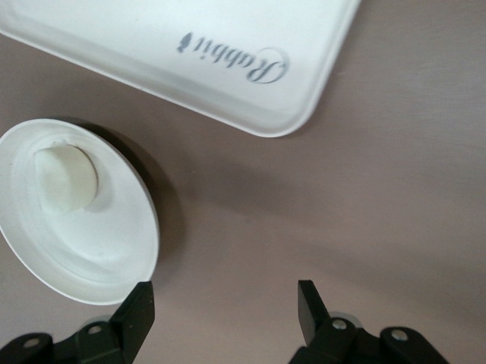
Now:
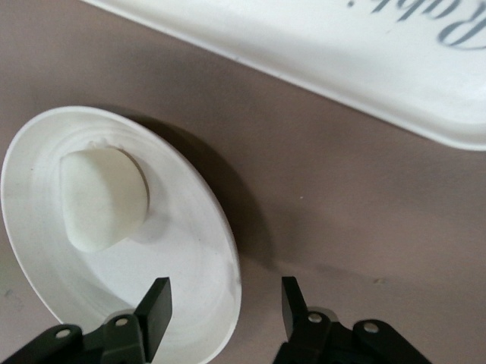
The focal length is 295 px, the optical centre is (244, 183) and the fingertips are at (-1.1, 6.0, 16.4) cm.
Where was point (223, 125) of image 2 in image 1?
[141, 129]
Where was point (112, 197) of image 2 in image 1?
[70, 178]
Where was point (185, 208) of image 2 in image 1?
[123, 184]
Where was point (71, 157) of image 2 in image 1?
[41, 152]
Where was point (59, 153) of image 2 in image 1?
[32, 150]
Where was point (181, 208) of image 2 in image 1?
[120, 185]
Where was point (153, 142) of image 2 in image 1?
[97, 141]
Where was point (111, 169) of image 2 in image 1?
[69, 159]
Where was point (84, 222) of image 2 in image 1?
[52, 195]
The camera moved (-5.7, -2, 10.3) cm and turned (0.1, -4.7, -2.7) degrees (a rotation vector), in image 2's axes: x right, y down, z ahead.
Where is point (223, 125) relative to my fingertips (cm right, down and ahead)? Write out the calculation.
Same point in image 1: (141, 129)
Lens distortion: small
With the camera's turn undone = (141, 129) rotated by (-0.1, 4.7, 2.7) degrees = (170, 127)
Disparity in x = 170 - 223 = -53 px
Pixels from centre = 170 - 244 = -74 px
Depth = (focal length * move right - pixels from centre * move ahead) / disparity = (295 * (-5.7) - (-74) * 10.3) / (-53) = (-1681.5 - (-762.2)) / (-53) = -919.3 / (-53) = 17.3 cm
Right of the camera = (x - centre x) * depth / focal length = (223 - 244) * 17.3 / 295 = -1.2 cm
Down from the camera = (y - centre y) * depth / focal length = (125 - 183) * 17.3 / 295 = -3.4 cm
Offset = (right, down, depth) - fingertips = (-1.2, -3.4, 17.3) - (-1.1, 6.0, 16.4) = (-0.1, -9.4, 0.9) cm
Is that point where the fingertips would close? no
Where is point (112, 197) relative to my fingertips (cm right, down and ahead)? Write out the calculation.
Same point in image 1: (70, 178)
Lens distortion: small
With the camera's turn undone = (70, 178) rotated by (-0.1, 4.7, 2.7) degrees = (102, 171)
Disparity in y = 171 - 197 = -26 px
Pixels from centre = 171 - 183 = -12 px
Depth = (focal length * move down - pixels from centre * move ahead) / disparity = (295 * (-2) - (-12) * 10.3) / (-26) = (-590 - (-123.6)) / (-26) = -466.4 / (-26) = 17.9 cm
Right of the camera = (x - centre x) * depth / focal length = (112 - 244) * 17.9 / 295 = -8.0 cm
Down from the camera = (y - centre y) * depth / focal length = (197 - 183) * 17.9 / 295 = 0.8 cm
Offset = (right, down, depth) - fingertips = (-8.0, 0.8, 17.9) - (-1.1, 6.0, 16.4) = (-6.9, -5.2, 1.5) cm
Is that point where the fingertips would close? no
